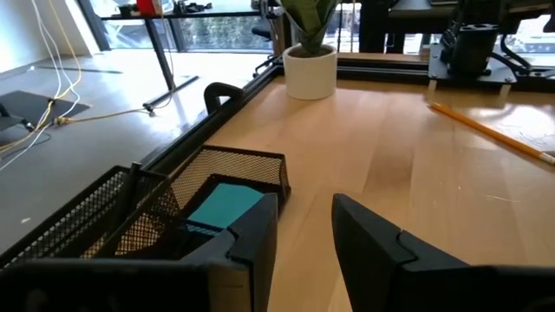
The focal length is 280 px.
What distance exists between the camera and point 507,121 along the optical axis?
1.288 feet

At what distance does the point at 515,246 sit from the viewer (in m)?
0.240

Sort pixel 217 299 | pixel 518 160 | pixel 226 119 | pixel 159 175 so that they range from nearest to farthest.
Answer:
pixel 217 299, pixel 159 175, pixel 518 160, pixel 226 119

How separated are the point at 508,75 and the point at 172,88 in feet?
9.248

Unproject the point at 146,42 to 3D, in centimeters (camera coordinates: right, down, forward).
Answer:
(-178.7, -155.8, 371.3)

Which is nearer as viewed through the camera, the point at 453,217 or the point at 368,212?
the point at 368,212

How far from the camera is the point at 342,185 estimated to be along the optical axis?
324mm

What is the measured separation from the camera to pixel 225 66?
10.623 ft

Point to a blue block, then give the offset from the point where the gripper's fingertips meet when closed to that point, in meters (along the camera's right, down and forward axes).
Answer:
(224,208), offset (-0.069, 0.033, 0.184)

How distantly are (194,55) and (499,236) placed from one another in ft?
12.761

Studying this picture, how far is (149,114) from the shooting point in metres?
2.435

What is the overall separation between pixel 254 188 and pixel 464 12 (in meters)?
0.424

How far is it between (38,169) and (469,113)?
247.1cm

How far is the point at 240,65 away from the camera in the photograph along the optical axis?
125.93 inches

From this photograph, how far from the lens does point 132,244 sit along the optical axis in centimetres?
19.5

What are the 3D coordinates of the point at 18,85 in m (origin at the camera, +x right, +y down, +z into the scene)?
(-3.060, -0.860, 3.254)

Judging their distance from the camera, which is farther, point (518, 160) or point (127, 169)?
point (518, 160)

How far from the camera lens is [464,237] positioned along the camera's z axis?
0.253 metres
